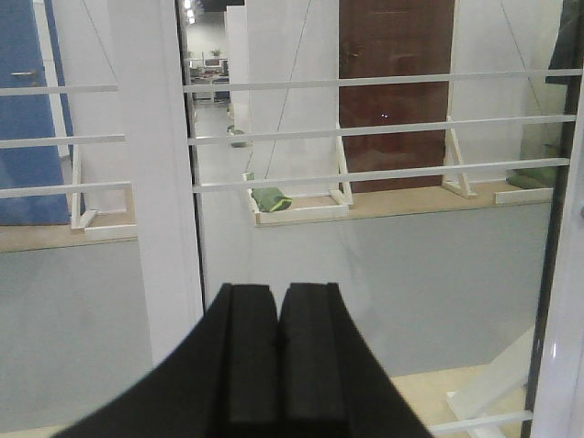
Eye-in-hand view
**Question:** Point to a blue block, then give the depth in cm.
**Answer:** I can't find the blue block in this picture.

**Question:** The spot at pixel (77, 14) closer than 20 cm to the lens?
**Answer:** No

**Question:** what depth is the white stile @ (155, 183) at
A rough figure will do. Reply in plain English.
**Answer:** About 61 cm.

